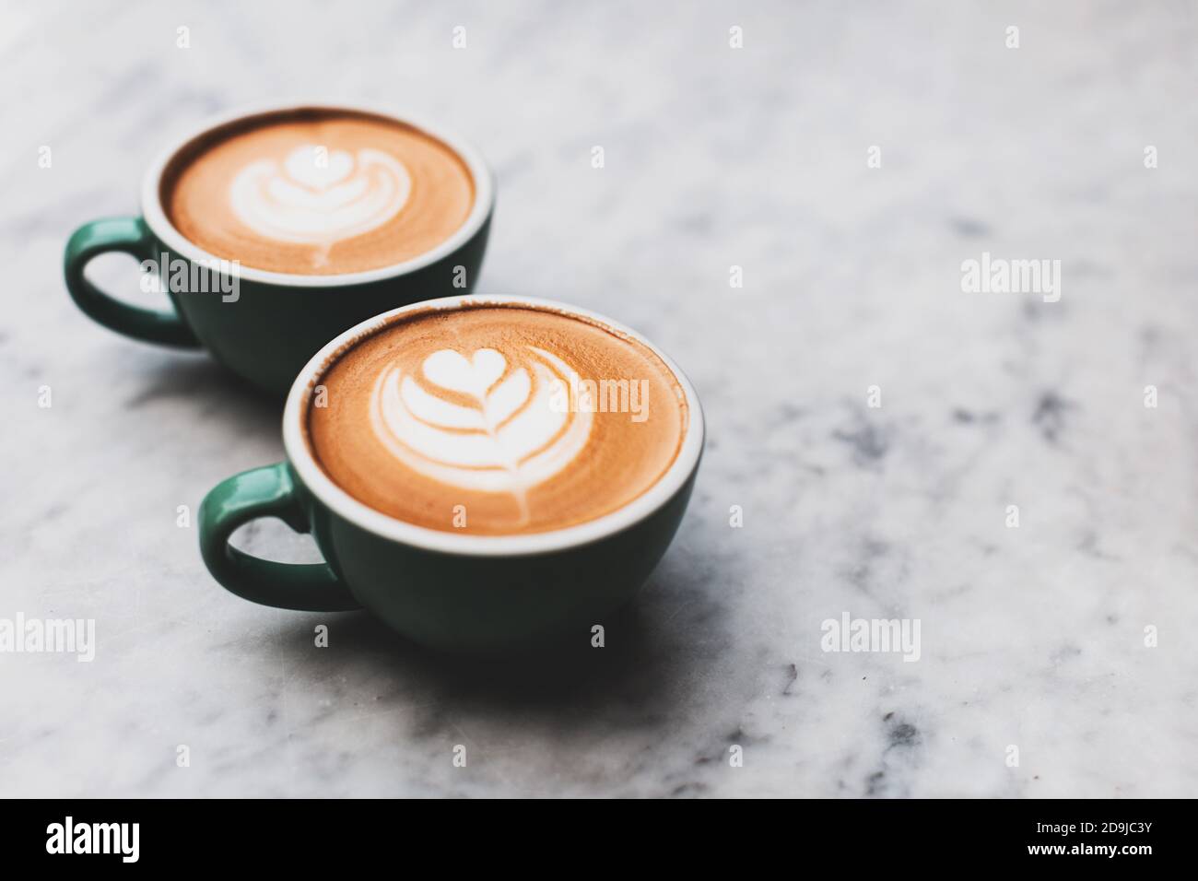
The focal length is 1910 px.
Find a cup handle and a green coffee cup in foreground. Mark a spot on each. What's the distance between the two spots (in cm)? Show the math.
Cup handle: at (256, 569), depth: about 46.6 cm
Green coffee cup in foreground: at (470, 473), depth: about 44.5 cm
Offset across the image: about 5.9 cm
Depth offset = 46.6 - 44.5 = 2.1 cm
Distance = sqrt(offset across the image^2 + depth offset^2) = sqrt(5.9^2 + 2.1^2) = 6.3 cm
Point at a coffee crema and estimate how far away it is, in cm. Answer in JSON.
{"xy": [496, 418], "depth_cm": 45.9}
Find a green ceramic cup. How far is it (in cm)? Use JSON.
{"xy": [440, 560], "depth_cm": 42.3}
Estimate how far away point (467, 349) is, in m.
0.482
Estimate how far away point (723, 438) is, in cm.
55.5
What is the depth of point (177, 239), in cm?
52.0
